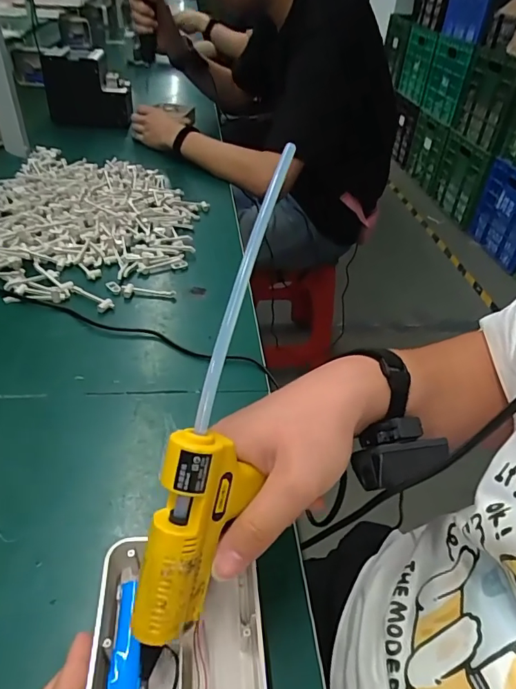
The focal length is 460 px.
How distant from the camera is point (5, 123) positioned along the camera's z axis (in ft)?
3.03

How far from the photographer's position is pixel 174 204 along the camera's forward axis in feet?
2.62

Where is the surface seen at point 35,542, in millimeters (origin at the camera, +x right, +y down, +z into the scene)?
(-166, 148, 345)

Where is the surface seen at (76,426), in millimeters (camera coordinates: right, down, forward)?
(-172, 77, 437)

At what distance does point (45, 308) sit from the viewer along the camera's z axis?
1.849 feet

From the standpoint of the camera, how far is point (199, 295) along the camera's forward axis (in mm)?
619

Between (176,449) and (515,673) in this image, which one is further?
(515,673)

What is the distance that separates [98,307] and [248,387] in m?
0.22

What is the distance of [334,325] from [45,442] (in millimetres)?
1525

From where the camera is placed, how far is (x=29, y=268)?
0.61m

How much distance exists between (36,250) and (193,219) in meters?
0.26

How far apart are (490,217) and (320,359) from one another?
1550 millimetres

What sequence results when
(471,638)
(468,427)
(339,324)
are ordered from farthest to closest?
(339,324), (468,427), (471,638)

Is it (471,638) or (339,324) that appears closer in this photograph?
(471,638)

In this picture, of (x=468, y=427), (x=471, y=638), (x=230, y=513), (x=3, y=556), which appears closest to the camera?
(x=230, y=513)

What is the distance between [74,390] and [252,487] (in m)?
0.27

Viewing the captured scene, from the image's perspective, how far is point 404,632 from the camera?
339mm

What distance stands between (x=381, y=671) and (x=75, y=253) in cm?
59.7

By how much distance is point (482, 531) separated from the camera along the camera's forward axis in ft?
0.94

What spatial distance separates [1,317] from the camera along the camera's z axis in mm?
543

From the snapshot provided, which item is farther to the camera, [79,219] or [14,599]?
[79,219]

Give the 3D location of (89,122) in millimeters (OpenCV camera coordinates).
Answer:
(-419, -551, 1145)

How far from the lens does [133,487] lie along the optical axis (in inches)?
15.27
